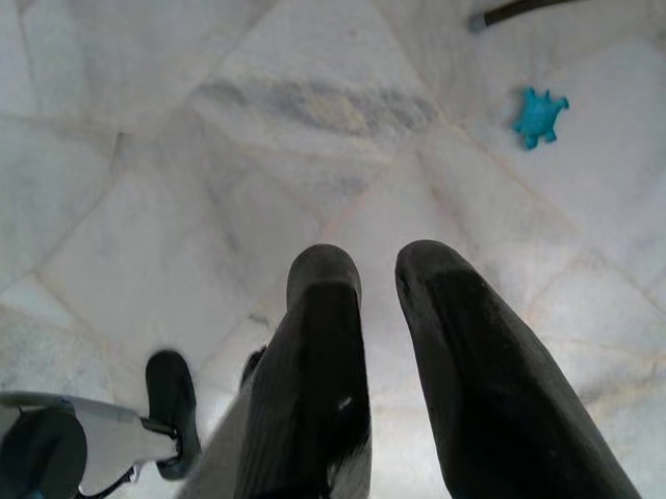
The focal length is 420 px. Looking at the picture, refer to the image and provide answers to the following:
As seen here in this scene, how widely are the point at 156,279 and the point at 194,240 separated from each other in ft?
0.28

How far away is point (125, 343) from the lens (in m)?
0.67

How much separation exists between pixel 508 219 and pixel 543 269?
0.09 metres

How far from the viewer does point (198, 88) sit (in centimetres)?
67.8

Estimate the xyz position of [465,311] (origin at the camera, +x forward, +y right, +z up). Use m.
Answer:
(0.065, 0.021, -0.010)

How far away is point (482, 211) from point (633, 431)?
1.295ft

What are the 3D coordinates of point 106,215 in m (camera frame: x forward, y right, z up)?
(0.678, -0.368, 0.048)

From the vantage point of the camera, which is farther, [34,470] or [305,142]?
[305,142]

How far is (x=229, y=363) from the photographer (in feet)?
2.14

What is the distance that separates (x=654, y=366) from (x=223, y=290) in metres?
0.66

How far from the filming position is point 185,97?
26.73 inches

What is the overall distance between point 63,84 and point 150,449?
59.6 cm

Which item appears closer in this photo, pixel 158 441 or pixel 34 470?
pixel 34 470

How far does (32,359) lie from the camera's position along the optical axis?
2.212 feet

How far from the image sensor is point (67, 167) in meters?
0.69

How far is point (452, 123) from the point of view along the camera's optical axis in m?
0.64

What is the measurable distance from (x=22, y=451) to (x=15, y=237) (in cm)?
51.1

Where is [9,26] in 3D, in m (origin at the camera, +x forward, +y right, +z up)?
(0.711, -0.549, 0.372)

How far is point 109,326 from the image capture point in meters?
0.67

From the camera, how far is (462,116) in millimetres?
642

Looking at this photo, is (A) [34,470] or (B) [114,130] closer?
(A) [34,470]
